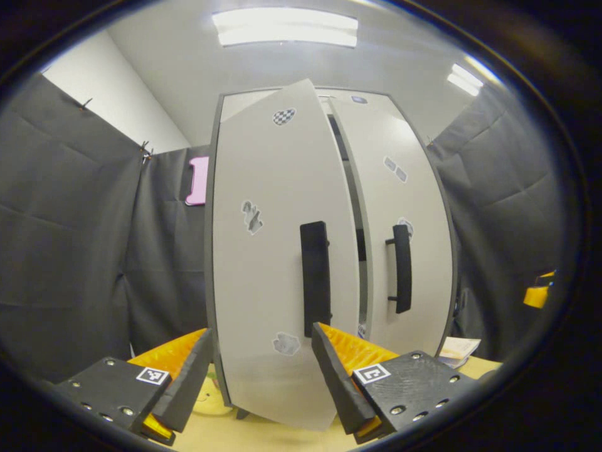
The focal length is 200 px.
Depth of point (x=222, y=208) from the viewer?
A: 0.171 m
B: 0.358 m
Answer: B
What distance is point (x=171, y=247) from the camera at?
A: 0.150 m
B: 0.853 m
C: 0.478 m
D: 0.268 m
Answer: B
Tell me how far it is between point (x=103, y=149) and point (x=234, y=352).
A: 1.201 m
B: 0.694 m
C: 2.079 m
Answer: A
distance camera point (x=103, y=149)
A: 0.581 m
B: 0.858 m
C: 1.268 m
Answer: A
